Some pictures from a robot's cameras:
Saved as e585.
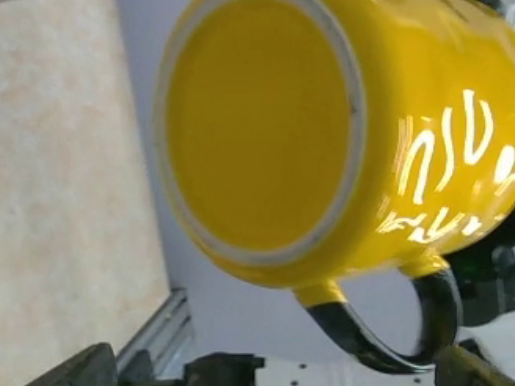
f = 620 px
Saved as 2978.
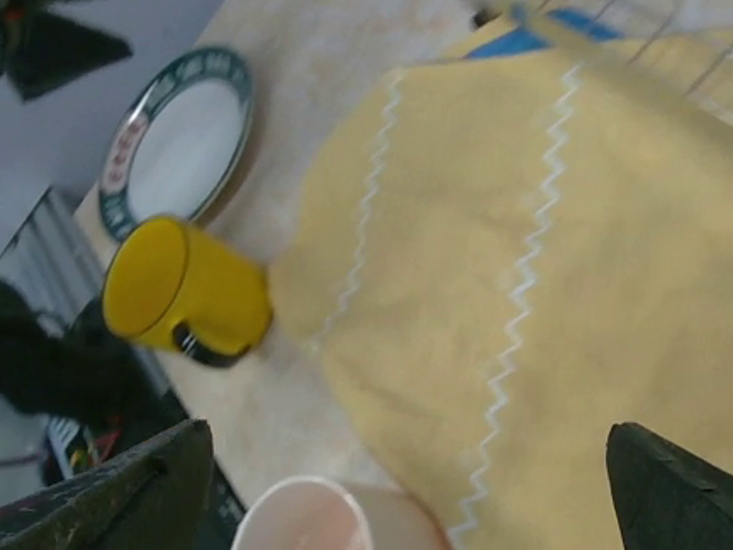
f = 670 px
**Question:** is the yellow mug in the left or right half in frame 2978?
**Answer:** left

